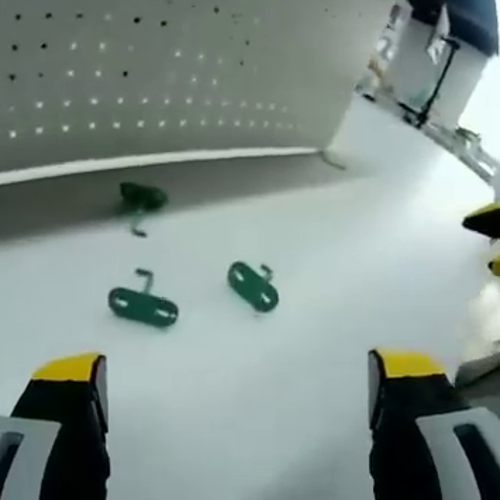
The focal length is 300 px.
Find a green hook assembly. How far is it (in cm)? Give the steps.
Location: (252, 285)
Opposite edges: (234, 262), (277, 305)
Apparent size = √((277 − 234)² + (305 − 262)²) = 61 px
True size ≈ 4.4 cm
Distance from the camera = focal length × true size / apparent size = 300 × 4.4 / 61 = 21.6 cm
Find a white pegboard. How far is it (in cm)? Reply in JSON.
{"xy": [24, 19], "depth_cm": 14.8}
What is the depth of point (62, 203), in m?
0.233
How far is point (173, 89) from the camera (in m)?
0.279
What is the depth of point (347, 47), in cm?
37.8
